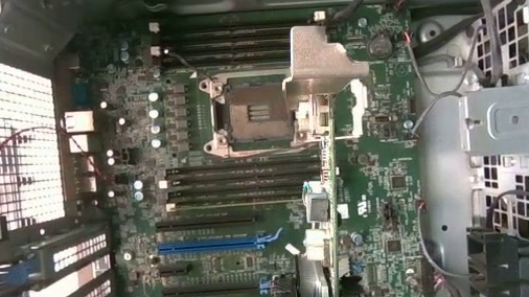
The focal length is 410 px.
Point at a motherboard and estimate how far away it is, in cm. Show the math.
Location: (230, 182)
Edges: (79, 186), (417, 164)
Size in the image = sqrt((417 - 79)^2 + (186 - 164)^2) = 339 px
Physical size: about 30.2 cm
Distance from the camera = focal length * physical size / size in the image = 410 * 30.2 / 339 = 36.5 cm
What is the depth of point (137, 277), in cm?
37.5
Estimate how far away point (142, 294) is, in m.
0.377
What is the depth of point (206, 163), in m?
0.372
